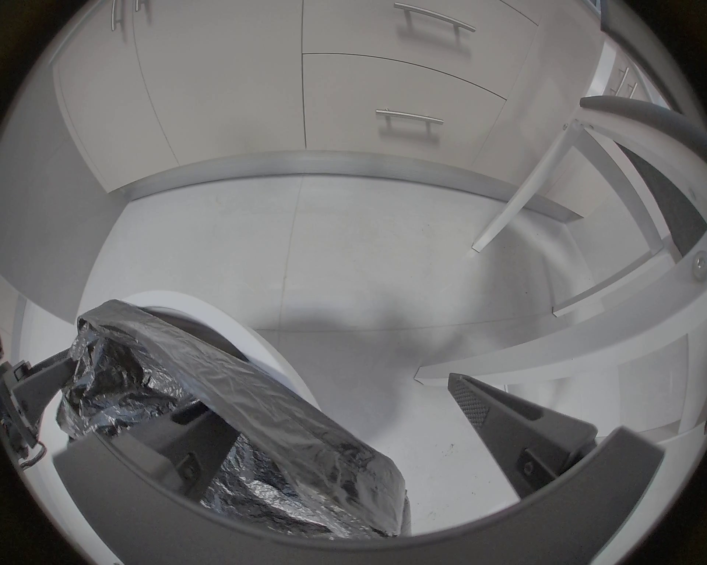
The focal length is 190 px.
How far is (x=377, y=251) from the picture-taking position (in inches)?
16.50

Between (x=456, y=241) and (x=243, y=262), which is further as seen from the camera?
(x=456, y=241)

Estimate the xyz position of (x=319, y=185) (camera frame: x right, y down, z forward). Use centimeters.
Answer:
(-9.6, -27.9, 50.4)

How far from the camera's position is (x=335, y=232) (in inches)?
17.02

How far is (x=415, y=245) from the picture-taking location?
1.435ft

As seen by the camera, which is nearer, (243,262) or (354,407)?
(354,407)

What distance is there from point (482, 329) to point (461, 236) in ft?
0.841

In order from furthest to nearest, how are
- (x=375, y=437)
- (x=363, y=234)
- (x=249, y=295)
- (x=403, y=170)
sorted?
(x=403, y=170) > (x=363, y=234) > (x=249, y=295) > (x=375, y=437)

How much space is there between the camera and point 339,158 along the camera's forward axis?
18.34 inches

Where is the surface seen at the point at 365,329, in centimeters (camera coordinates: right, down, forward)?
(2.2, 8.3, 34.1)

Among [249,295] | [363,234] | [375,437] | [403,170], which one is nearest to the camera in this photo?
[375,437]

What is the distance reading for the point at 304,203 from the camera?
1.529 feet

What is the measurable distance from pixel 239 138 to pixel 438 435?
0.754 metres

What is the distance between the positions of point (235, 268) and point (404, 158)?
0.499 m

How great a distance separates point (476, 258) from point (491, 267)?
0.170 feet

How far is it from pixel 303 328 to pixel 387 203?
1.278 ft

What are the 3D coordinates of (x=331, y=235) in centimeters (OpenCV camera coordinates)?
(-4.9, -10.8, 42.6)

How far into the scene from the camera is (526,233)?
52.9cm

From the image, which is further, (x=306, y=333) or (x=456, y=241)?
(x=456, y=241)

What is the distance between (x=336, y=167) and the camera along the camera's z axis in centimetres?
50.1

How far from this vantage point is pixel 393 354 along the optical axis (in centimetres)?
32.4

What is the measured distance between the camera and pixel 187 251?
14.74 inches

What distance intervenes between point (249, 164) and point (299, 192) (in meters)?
0.185
